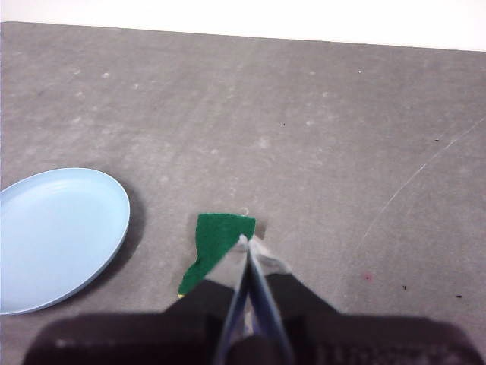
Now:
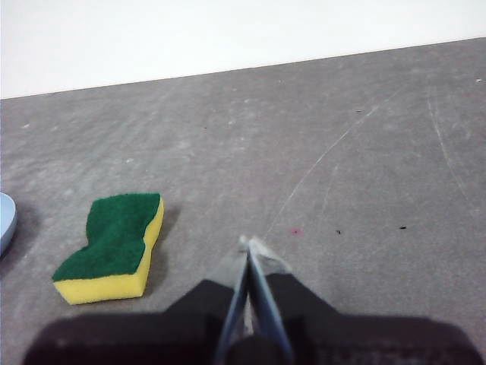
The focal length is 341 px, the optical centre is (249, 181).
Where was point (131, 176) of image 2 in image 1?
[218, 173]
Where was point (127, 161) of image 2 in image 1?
[212, 152]
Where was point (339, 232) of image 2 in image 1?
[404, 288]
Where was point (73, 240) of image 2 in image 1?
[177, 238]
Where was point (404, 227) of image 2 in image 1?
[460, 296]
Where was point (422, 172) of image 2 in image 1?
out of view
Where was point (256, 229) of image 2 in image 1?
[333, 266]
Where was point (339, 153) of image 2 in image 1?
[413, 193]
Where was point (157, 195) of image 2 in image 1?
[252, 219]
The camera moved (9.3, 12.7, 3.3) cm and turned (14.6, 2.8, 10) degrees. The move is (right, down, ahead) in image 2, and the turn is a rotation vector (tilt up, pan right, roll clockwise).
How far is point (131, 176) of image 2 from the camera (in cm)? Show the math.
In image 1: (218, 173)
Lens distortion: small
Corrected for the turn = (218, 173) rotated by (-14.6, -2.8, -10) degrees = (207, 268)
Parallax in y = 268 − 176 = 92 px
Pixels from centre = 268 − 181 = 87 px
Depth = (focal length × move down − pixels from centre × move ahead) / parallax = (341 × 12.7 − 87 × 3.3) / 92 = (4330.7 − 287.1) / 92 = 4043.6 / 92 = 44.0 cm
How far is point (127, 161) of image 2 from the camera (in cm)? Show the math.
In image 1: (212, 152)
Lens distortion: small
Corrected for the turn = (212, 152) rotated by (-14.6, -2.8, -10) degrees = (198, 248)
Parallax in y = 248 − 161 = 87 px
Pixels from centre = 248 − 181 = 67 px
Depth = (focal length × move down − pixels from centre × move ahead) / parallax = (341 × 12.7 − 67 × 3.3) / 87 = (4330.7 − 221.1) / 87 = 4109.6 / 87 = 47.2 cm
